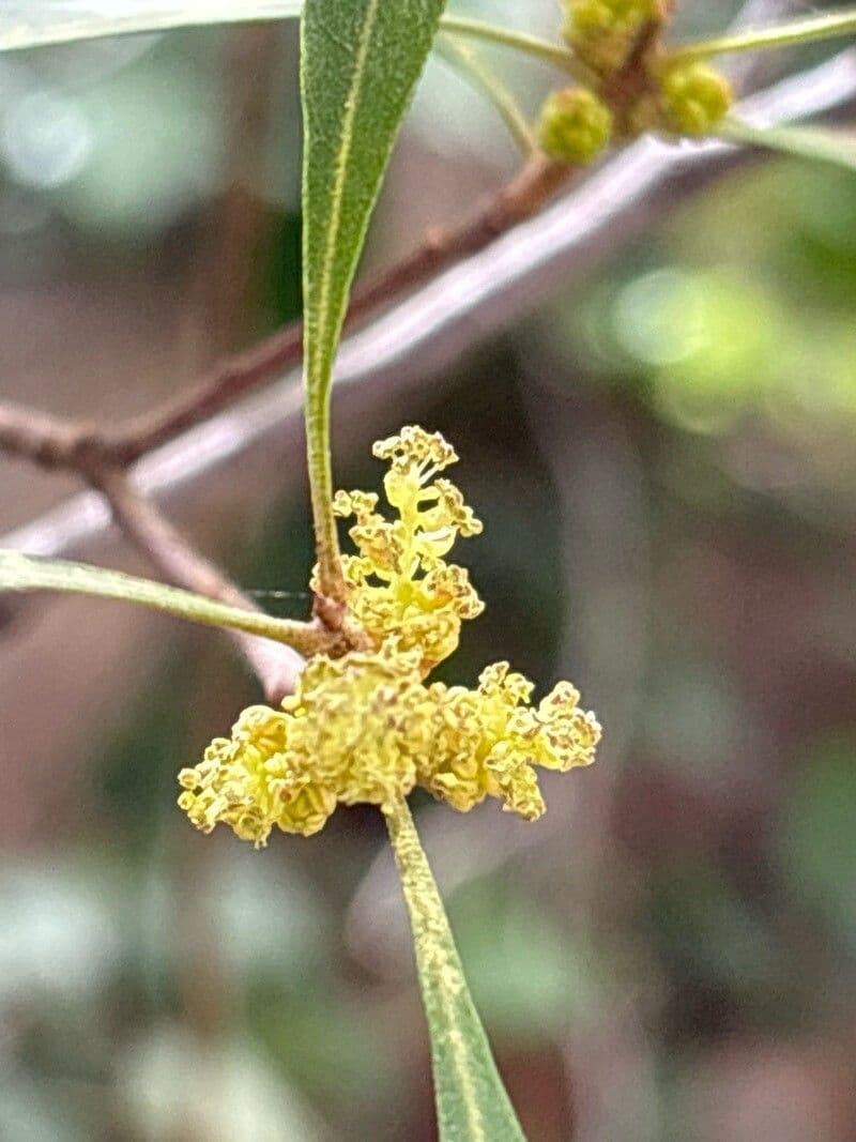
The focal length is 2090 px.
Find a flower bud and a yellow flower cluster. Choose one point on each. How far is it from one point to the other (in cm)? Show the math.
Flower bud: at (575, 125), depth ≈ 7.6 cm
Yellow flower cluster: at (391, 693), depth ≈ 5.8 cm
Offset in the image plane ≈ 2.1 cm
Depth offset = 7.6 − 5.8 = 1.8 cm
Straight-line distance = √(offset in the image plane² + depth offset²) = √(2.1² + 1.8²) = 2.8 cm
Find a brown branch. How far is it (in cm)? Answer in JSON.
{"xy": [361, 307], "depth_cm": 8.9}
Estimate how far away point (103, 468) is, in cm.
8.9
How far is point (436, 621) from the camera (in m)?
0.062
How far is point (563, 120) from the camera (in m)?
0.076
